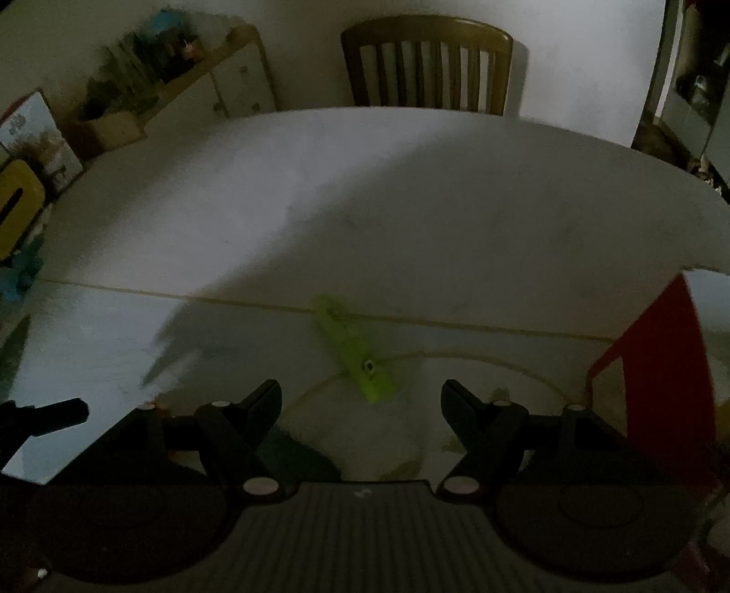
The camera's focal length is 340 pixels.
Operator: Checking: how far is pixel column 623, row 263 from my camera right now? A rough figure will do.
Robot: 23 centimetres.
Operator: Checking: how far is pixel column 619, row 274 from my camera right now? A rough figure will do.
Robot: 22 centimetres.
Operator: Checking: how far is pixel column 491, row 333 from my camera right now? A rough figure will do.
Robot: 21 centimetres.
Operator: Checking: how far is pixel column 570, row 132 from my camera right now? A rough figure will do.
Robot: 33 centimetres.
